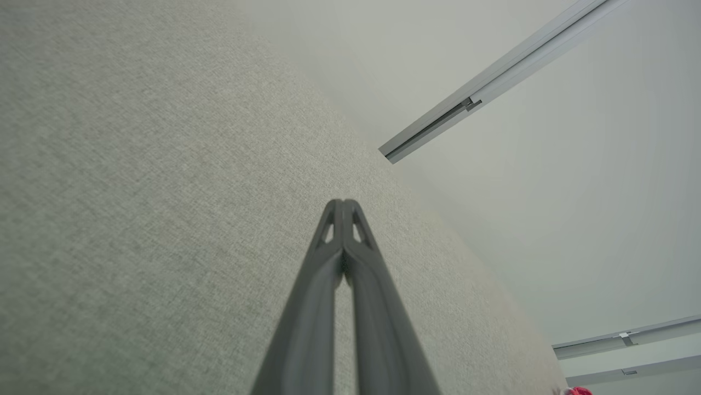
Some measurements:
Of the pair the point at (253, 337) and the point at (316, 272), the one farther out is the point at (253, 337).
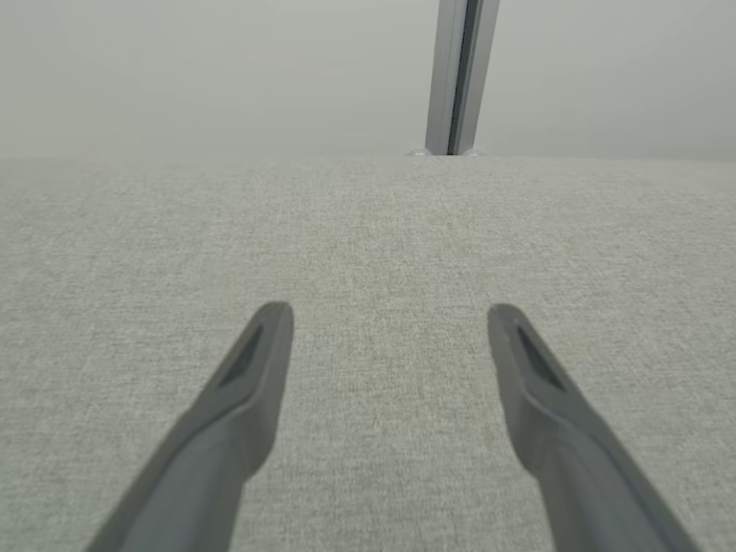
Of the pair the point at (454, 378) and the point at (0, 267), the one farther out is the point at (0, 267).
